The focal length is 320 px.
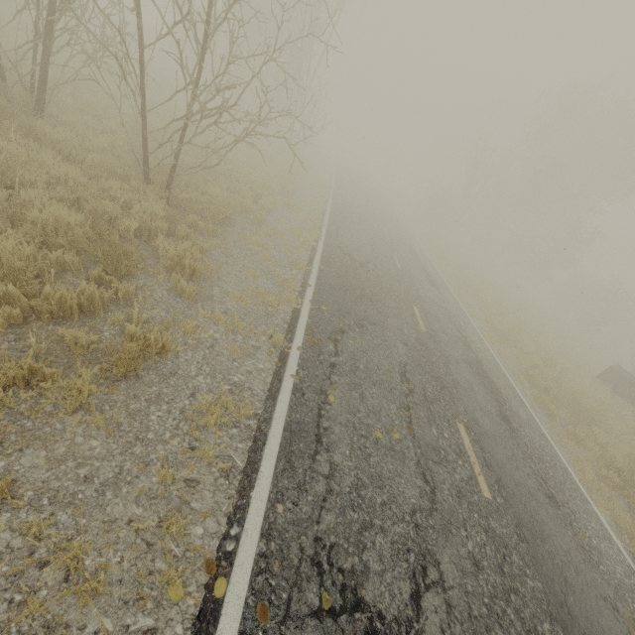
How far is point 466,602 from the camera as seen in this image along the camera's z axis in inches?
140

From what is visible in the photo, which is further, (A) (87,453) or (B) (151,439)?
(B) (151,439)

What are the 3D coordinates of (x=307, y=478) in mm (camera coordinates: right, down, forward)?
(-126, 1948, 3836)

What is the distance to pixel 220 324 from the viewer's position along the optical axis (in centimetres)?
548

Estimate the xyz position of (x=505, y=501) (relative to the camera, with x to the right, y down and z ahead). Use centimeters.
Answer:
(310, 303, 523)

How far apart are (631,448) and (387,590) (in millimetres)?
11998

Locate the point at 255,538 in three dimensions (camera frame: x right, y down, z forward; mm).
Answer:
(-605, 2152, 3096)

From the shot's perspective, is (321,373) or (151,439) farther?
(321,373)

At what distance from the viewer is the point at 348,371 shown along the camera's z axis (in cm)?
594

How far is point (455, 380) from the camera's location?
7.84 m

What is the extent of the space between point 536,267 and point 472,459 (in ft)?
106

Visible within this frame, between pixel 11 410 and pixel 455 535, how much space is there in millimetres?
5285

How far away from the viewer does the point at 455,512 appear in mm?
4500

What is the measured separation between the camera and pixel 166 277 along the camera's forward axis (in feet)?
18.4

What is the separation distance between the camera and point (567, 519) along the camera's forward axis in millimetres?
5781

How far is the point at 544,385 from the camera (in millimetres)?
11570

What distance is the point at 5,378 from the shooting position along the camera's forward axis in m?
3.14

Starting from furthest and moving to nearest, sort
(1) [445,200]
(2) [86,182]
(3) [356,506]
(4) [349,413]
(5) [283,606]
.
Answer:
(1) [445,200] > (2) [86,182] > (4) [349,413] > (3) [356,506] > (5) [283,606]

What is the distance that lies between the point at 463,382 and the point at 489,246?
34.1 m

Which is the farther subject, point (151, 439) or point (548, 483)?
point (548, 483)

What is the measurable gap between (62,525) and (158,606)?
1.03 m

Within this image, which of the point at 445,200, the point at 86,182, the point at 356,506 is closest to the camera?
the point at 356,506
